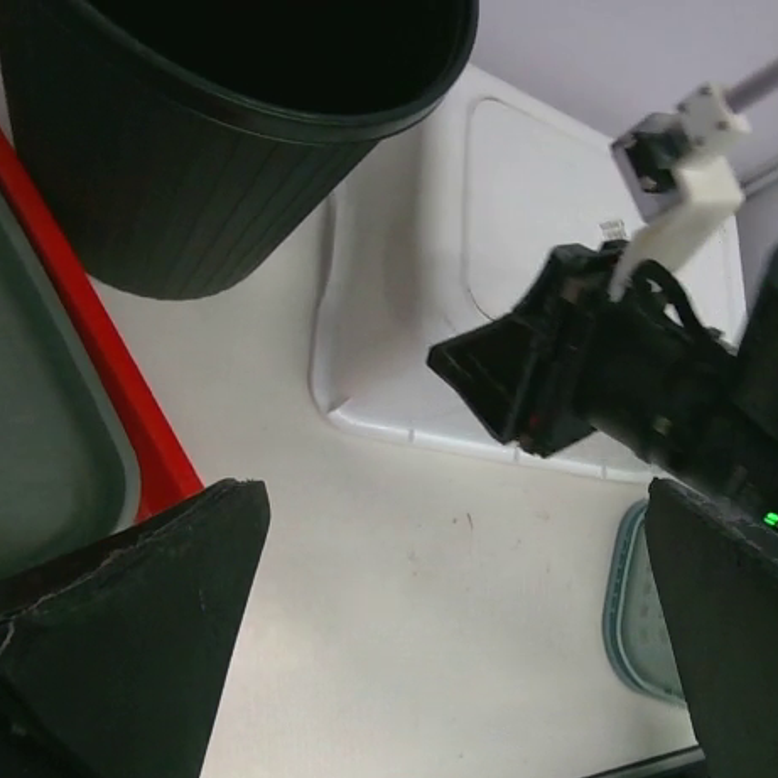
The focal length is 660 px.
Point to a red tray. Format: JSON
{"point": [70, 302]}
